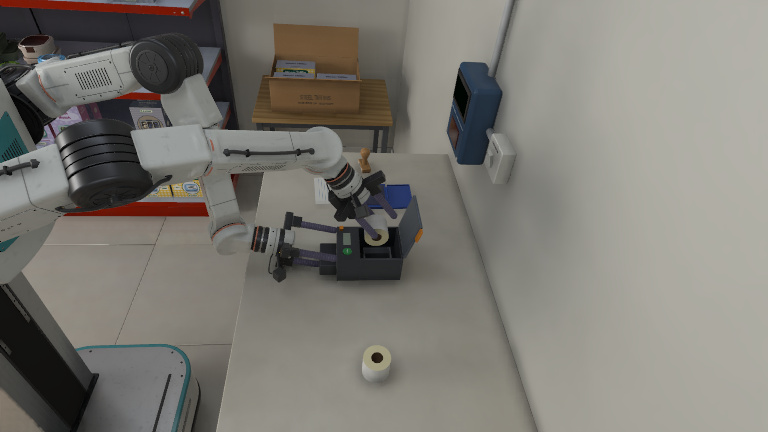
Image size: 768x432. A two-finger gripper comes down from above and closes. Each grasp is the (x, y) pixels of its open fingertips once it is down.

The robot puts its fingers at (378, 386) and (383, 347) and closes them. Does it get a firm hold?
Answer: Yes

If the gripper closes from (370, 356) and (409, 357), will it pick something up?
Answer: No

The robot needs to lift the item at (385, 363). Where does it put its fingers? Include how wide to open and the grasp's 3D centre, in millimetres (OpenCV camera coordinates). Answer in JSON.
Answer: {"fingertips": [[358, 363], [394, 368]], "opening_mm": 75, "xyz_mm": [-16, 313, 946]}

